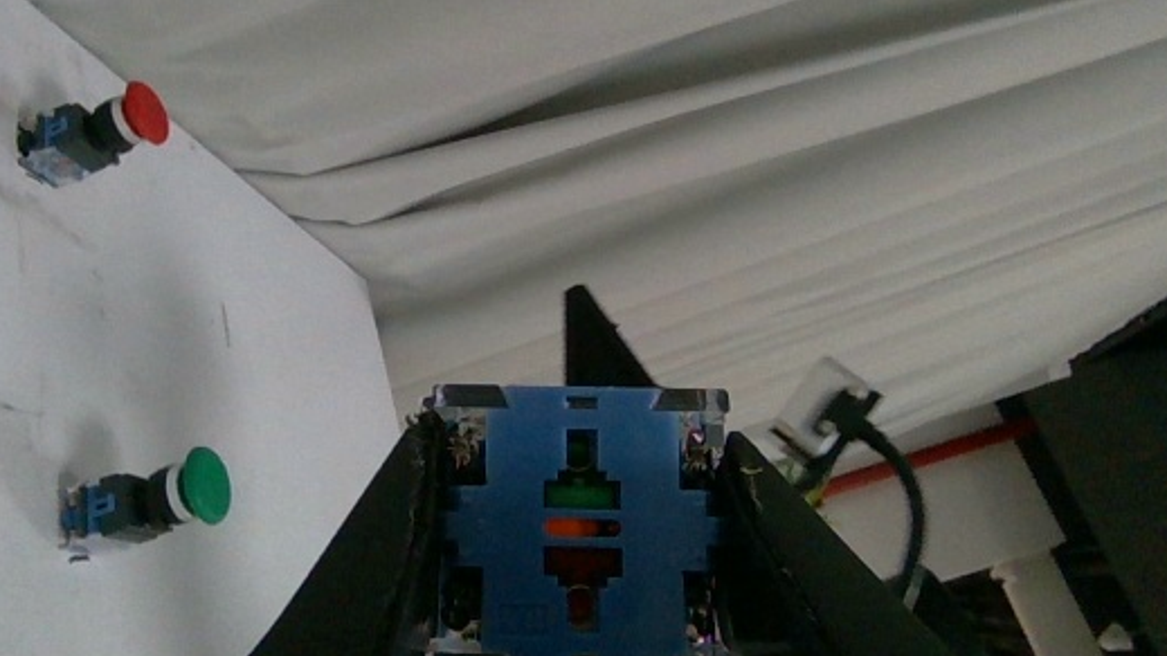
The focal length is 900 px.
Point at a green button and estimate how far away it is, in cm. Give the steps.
Pixel: (203, 475)
Edge pixels: (205, 448), (205, 522)
Size in the image = 522 - 448 = 74 px
True size ≈ 3.5 cm
Distance = focal length * true size / size in the image = 900 * 3.5 / 74 = 42.6 cm
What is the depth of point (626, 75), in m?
0.752
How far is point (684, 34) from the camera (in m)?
0.699
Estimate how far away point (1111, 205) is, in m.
1.228
